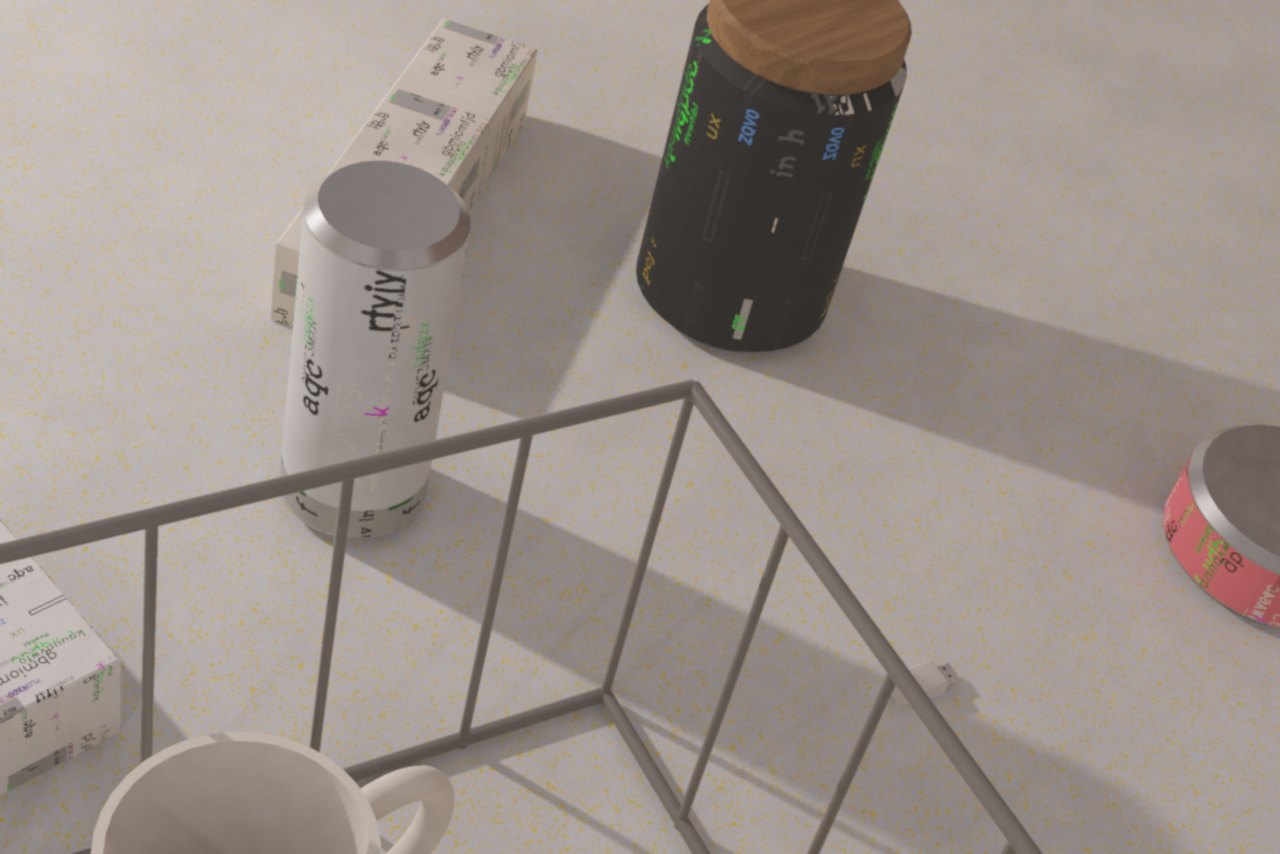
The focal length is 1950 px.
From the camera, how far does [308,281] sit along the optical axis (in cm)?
62.1

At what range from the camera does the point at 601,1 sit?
977 millimetres

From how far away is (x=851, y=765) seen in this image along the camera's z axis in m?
0.53

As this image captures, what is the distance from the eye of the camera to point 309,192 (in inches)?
24.42

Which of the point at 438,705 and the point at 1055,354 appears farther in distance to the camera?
the point at 1055,354

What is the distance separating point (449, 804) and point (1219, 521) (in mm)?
334

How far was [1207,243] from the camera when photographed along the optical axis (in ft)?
3.04

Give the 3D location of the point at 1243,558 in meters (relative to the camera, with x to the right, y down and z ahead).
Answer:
(0.227, 0.049, 0.732)

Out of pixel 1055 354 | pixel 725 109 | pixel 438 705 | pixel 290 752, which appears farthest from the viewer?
pixel 1055 354

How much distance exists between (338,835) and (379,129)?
35.1cm

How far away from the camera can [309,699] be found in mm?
642

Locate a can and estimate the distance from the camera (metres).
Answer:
[371,336], 0.622 metres

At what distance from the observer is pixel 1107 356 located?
851mm

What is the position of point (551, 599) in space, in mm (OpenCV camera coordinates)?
(-31, 61, 692)

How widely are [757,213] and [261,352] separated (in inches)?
7.82

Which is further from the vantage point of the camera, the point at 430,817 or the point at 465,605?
the point at 465,605

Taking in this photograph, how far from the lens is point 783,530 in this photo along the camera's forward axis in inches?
20.97

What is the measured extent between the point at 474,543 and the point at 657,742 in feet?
0.34
